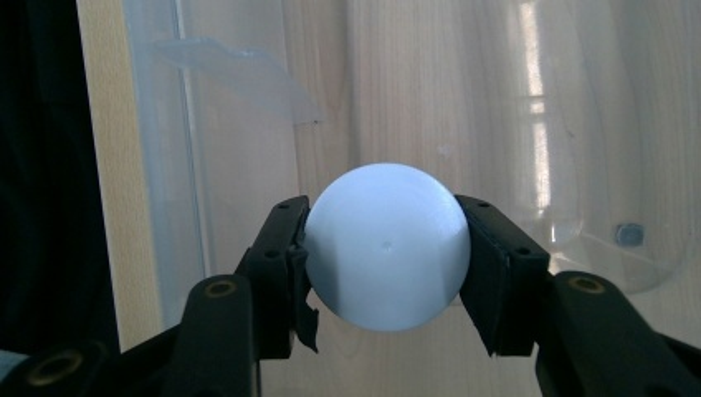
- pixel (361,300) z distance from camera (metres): 0.08
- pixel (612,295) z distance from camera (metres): 0.06
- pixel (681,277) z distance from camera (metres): 0.16
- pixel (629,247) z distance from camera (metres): 0.16
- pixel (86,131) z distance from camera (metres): 0.21
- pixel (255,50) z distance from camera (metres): 0.17
